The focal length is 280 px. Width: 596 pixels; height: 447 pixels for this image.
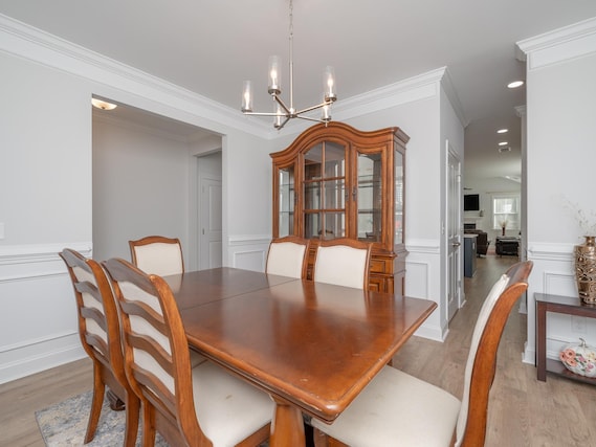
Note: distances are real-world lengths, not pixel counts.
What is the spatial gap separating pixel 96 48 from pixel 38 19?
385 mm

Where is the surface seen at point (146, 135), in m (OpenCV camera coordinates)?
(-2.23, -1.29, 4.09)

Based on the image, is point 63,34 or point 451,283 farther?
point 451,283

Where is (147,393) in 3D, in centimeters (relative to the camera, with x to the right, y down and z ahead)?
(-56, 62, 103)

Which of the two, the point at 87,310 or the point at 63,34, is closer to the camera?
the point at 87,310

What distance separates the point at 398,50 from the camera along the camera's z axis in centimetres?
237

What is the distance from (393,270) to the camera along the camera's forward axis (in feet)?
8.41

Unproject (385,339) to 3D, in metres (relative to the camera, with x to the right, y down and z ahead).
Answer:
(0.30, 0.40, 0.98)

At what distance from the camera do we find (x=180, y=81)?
113 inches

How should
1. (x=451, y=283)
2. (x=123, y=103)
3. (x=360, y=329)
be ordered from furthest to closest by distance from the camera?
(x=451, y=283) > (x=123, y=103) > (x=360, y=329)

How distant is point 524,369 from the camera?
2.19m

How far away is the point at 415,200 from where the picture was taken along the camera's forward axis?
2.88 metres

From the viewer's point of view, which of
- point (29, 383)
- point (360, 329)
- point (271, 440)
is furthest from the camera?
point (29, 383)

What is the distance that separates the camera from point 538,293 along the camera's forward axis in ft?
7.36

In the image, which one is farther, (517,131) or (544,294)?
(517,131)

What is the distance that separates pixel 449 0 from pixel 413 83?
1.02 m

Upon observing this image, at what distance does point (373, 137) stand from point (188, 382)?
2.50 m

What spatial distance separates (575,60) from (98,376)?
12.2 ft

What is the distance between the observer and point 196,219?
15.2ft

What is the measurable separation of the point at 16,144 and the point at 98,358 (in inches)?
70.1

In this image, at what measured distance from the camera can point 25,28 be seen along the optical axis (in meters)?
2.02

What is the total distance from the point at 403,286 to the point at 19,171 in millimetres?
3343

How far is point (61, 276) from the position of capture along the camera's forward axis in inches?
88.7
